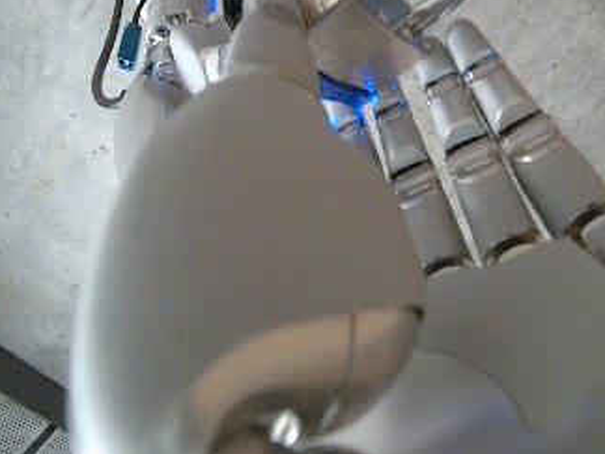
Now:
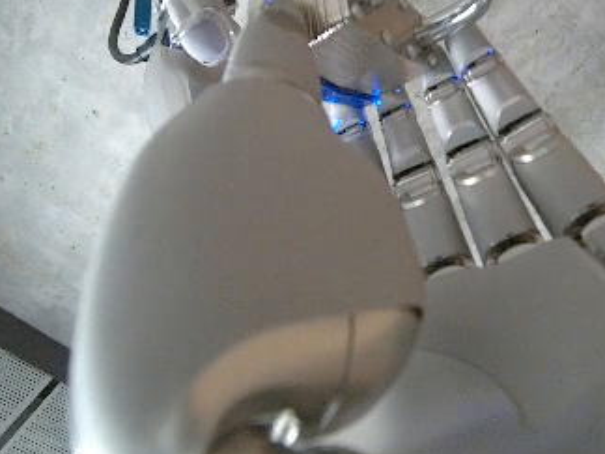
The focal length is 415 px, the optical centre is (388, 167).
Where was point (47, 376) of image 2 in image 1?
[46, 420]
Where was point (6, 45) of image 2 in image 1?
[18, 82]
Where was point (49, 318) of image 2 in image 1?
[50, 358]
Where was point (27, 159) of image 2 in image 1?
[33, 195]
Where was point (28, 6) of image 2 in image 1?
[41, 43]
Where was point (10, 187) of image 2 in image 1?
[16, 224]
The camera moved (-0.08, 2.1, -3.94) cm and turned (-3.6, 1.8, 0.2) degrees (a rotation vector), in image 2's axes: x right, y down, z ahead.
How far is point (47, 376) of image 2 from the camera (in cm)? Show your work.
In image 1: (46, 420)
Lens distortion: small, but non-square pixels can throw off triangulation
Depth ≈ 113.5 cm
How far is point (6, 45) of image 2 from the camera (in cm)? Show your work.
In image 1: (18, 82)
Lens distortion: small, but non-square pixels can throw off triangulation
Depth ≈ 91.5 cm
